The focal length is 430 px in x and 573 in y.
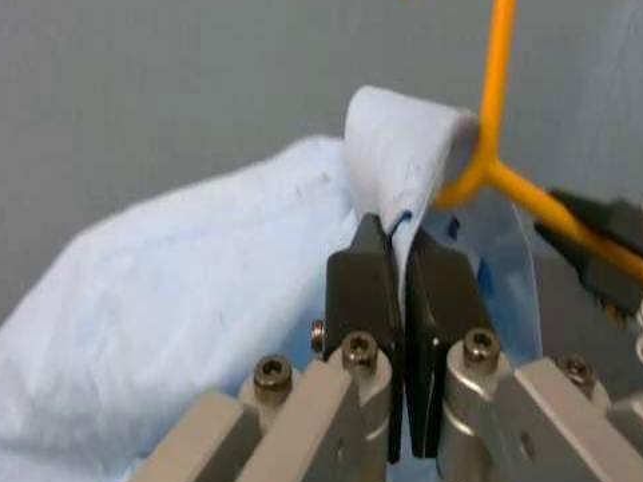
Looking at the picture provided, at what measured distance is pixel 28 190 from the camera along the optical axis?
477 millimetres

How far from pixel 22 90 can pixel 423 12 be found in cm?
41.6

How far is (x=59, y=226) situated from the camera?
0.505 metres

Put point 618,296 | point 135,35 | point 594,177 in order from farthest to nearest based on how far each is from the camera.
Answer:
1. point 594,177
2. point 135,35
3. point 618,296

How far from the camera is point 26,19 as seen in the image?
401mm

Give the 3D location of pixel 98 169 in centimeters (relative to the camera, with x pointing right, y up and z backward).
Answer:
(-24.2, 5.8, -48.3)

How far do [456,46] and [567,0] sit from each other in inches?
5.81

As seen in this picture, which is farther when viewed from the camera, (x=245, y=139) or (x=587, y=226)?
(x=245, y=139)

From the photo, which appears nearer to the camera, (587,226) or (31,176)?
(587,226)

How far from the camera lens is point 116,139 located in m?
0.473

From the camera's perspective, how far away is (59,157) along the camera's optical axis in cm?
46.7

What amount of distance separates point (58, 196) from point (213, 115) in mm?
180

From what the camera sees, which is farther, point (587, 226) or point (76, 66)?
point (76, 66)

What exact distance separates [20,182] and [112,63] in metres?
0.144

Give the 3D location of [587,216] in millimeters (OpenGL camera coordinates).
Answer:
(160, 11, -251)

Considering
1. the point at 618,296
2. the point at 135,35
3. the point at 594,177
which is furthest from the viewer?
the point at 594,177

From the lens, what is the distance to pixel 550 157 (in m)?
0.626

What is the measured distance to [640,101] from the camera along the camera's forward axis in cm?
51.0

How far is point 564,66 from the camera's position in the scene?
1.833 ft

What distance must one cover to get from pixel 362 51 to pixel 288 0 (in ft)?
0.317

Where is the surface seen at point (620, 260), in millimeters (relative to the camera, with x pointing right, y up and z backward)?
(180, -9, -249)

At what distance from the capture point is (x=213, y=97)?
477 mm

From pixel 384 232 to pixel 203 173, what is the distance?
16.45 inches
